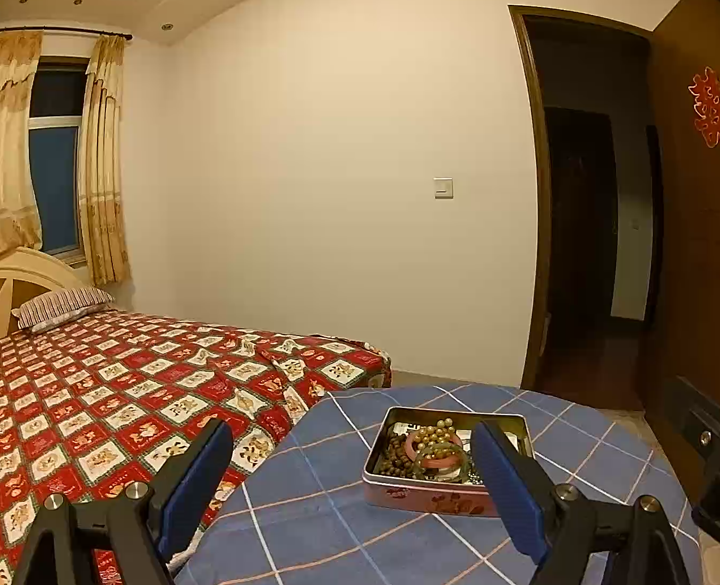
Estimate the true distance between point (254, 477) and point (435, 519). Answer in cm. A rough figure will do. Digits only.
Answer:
22
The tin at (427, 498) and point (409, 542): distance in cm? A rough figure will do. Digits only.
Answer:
5
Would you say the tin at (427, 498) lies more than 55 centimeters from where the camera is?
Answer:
No.
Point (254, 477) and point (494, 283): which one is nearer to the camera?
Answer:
point (254, 477)
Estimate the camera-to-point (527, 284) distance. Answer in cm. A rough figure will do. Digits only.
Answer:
139
